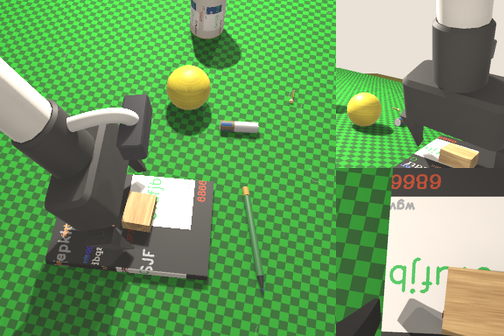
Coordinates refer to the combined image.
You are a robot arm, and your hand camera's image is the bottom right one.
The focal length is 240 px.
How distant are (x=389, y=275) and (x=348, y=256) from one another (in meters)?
0.034

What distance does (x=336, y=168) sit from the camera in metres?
0.168

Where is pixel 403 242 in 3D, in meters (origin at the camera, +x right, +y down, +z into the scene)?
(-0.009, -0.005, 0.141)

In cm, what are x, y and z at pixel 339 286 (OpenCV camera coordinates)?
(-4.8, 2.1, 15.4)

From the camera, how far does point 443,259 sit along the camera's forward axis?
0.135 m

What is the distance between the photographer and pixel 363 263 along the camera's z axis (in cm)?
15.4

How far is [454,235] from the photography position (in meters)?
0.136

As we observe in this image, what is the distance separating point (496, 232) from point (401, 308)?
0.067 meters

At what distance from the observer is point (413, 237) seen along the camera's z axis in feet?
0.461

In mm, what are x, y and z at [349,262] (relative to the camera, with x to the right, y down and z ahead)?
(-43, 6, 156)

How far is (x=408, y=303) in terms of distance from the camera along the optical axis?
135 millimetres

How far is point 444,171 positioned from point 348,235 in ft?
0.234

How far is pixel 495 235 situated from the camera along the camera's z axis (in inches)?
5.21

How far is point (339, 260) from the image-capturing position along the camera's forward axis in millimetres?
157

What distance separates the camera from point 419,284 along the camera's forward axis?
135 mm
